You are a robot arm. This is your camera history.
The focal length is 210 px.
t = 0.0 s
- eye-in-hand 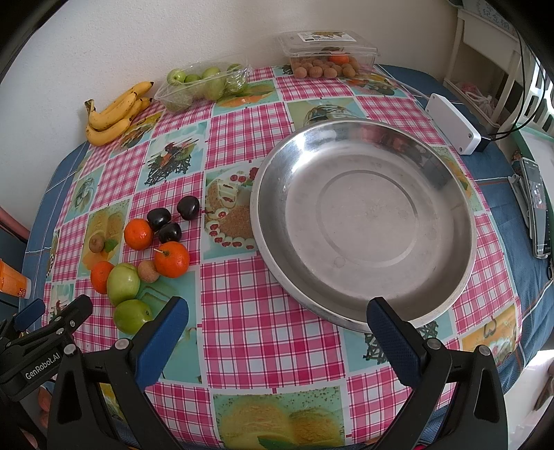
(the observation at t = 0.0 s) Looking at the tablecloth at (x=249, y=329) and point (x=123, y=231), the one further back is point (x=123, y=231).
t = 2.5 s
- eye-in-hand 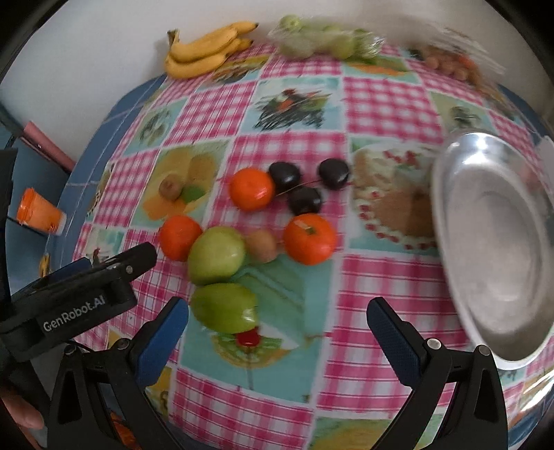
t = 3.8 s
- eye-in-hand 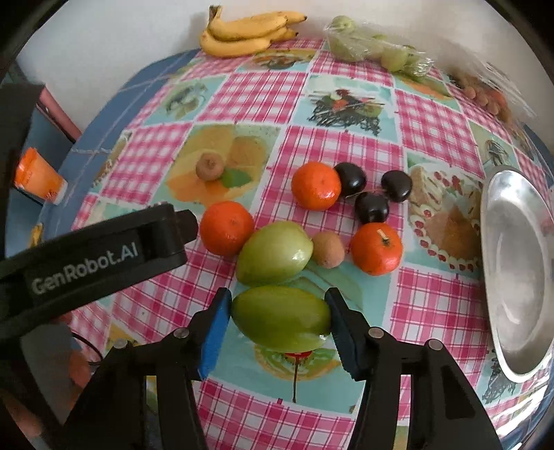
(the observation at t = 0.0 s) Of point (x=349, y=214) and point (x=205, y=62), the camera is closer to point (x=349, y=214).
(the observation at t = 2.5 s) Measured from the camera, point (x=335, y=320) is 13.9 cm away.
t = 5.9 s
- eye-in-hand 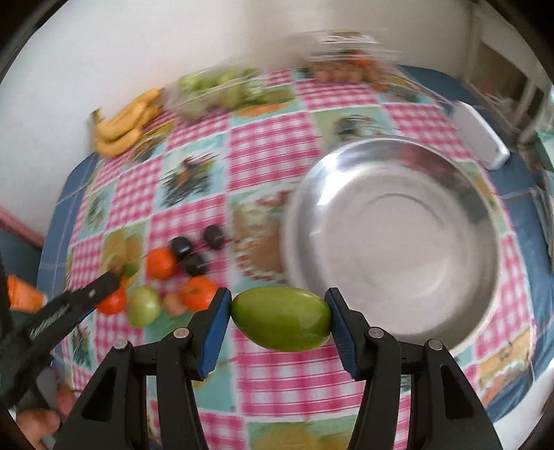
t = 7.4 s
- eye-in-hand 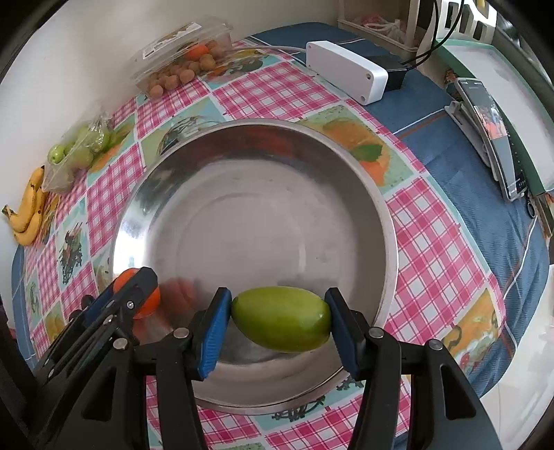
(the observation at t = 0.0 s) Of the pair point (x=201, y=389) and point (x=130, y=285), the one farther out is point (x=130, y=285).
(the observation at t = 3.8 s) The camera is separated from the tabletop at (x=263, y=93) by 22.7 cm.
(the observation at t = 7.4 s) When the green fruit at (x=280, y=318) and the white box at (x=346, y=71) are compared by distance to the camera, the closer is the green fruit.
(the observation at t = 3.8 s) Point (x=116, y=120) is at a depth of 29.2 cm.
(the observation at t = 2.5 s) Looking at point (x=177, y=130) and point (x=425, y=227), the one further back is point (x=177, y=130).
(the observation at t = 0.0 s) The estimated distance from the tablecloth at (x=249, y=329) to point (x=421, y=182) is 24.3 cm.
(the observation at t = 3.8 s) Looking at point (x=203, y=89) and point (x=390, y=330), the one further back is point (x=203, y=89).
